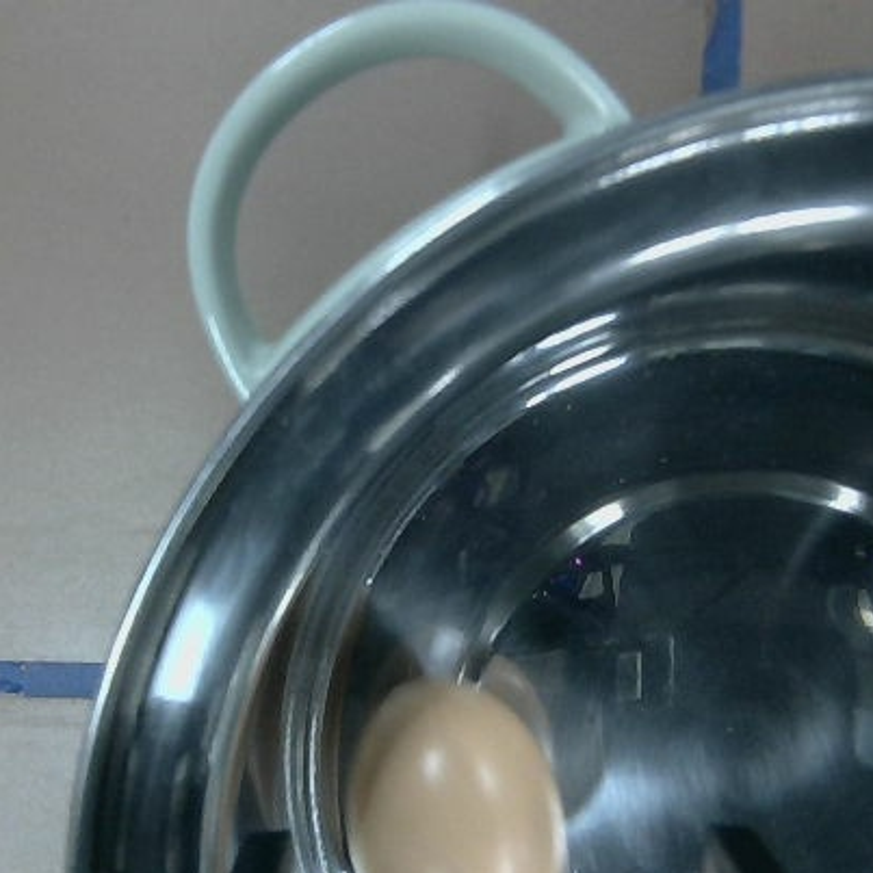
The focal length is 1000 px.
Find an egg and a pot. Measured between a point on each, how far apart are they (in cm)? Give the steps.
Egg: pixel (451, 806), depth: about 19.4 cm
Pot: pixel (702, 427), depth: about 21.3 cm
Difference across the image: about 9.2 cm
Depth difference = 21.3 - 19.4 = 1.9 cm
Straight-line distance = sqrt(difference across the image^2 + depth difference^2) = sqrt(9.2^2 + 1.9^2) = 9.4 cm
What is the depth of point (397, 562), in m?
0.199
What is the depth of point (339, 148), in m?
0.271
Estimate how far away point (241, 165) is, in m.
0.158
